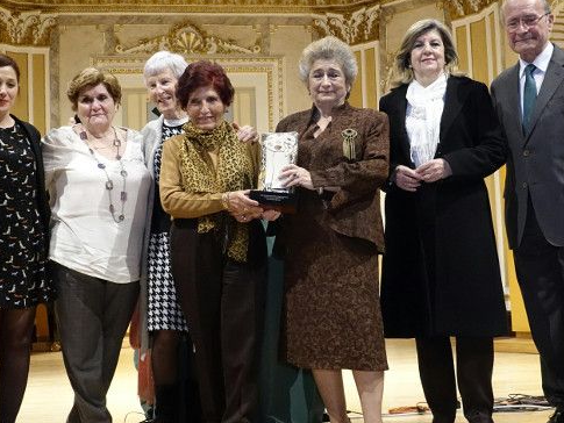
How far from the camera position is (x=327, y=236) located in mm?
2762

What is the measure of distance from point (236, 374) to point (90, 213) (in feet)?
2.67

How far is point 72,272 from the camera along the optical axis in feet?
9.80

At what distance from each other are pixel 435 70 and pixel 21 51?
7.64 m

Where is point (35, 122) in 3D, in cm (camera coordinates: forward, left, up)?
(946, 283, 102)

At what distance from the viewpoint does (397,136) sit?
2.99 meters

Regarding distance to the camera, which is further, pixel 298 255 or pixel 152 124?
pixel 152 124

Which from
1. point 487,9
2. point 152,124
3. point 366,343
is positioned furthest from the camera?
point 487,9

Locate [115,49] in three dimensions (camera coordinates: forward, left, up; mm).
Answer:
(9794, 1976, 1929)

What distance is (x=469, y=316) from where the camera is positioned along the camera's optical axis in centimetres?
280

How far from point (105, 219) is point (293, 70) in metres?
7.18

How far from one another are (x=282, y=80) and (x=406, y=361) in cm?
450

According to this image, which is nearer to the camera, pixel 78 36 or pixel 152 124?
pixel 152 124

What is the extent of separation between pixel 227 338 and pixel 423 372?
2.40ft

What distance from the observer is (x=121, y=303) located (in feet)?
10.0

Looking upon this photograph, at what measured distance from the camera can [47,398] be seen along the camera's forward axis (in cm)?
494

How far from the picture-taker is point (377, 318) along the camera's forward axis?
2.75m

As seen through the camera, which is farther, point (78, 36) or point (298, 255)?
point (78, 36)

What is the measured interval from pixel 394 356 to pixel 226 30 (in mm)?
4787

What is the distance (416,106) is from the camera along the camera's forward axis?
2.99 metres

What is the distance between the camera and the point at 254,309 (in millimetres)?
2862

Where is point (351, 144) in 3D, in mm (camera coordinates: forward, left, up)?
(2757, -236, 226)

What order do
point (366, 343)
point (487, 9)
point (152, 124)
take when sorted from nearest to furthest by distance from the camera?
point (366, 343) → point (152, 124) → point (487, 9)
